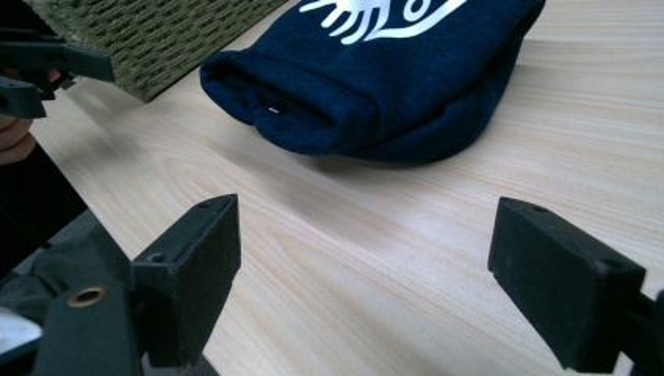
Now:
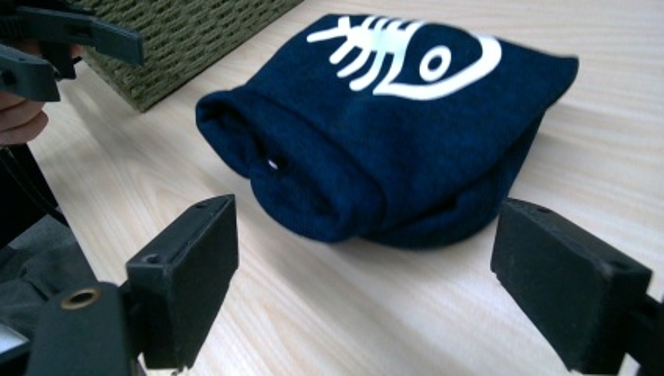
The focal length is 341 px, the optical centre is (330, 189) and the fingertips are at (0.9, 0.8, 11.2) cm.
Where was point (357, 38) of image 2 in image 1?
[346, 3]
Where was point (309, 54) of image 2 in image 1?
[302, 21]
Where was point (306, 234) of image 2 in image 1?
[307, 148]
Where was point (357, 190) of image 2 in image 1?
[352, 101]
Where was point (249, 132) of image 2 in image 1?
[251, 88]
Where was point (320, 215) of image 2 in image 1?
[319, 129]
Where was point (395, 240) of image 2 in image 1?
[390, 151]
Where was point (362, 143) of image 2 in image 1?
[354, 70]
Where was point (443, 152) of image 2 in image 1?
[429, 72]
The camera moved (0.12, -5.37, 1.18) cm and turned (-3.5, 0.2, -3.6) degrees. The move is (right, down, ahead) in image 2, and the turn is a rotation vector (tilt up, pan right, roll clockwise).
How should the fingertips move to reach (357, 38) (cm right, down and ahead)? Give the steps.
Match in image 1: (346, 3)
Lens distortion: small
Without the rotation = (346, 3) rotated by (3.5, -0.2, 3.6) degrees = (358, -24)
Shift in y = -24 − 38 = -62 px
Pixels from centre = -24 − 189 = -213 px
Depth = (focal length × move down − pixels from centre × move ahead) / shift = (341 × (-5.37) − (-213) × 1.18) / (-62) = (-1831.17 − (-251.34)) / (-62) = -1579.83 / (-62) = 25.5 cm
Right of the camera = (x − centre x) × depth / focal length = (357 − 330) × 25.5 / 341 = 2.0 cm
Down from the camera = (y − centre y) × depth / focal length = (38 − 189) × 25.5 / 341 = -11.3 cm
From the fingertips = (right, down, depth) − fingertips = (2.0, -11.3, 25.5) − (0.9, 0.8, 11.2) = (1.1, -12.1, 14.3) cm
Would closing now pinch that exact spot? no
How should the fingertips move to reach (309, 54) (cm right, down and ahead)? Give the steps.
Match in image 1: (302, 21)
Lens distortion: small
Without the rotation = (302, 21) rotated by (3.5, -0.2, 3.6) degrees = (311, -7)
Shift in y = -7 − 54 = -61 px
Pixels from centre = -7 − 189 = -196 px
Depth = (focal length × move down − pixels from centre × move ahead) / shift = (341 × (-5.37) − (-196) × 1.18) / (-61) = (-1831.17 − (-231.28)) / (-61) = -1599.89 / (-61) = 26.2 cm
Right of the camera = (x − centre x) × depth / focal length = (309 − 330) × 26.2 / 341 = -1.6 cm
Down from the camera = (y − centre y) × depth / focal length = (54 − 189) × 26.2 / 341 = -10.4 cm
From the fingertips = (right, down, depth) − fingertips = (-1.6, -10.4, 26.2) − (0.9, 0.8, 11.2) = (-2.5, -11.2, 15.0) cm
Would closing now pinch that exact spot? no
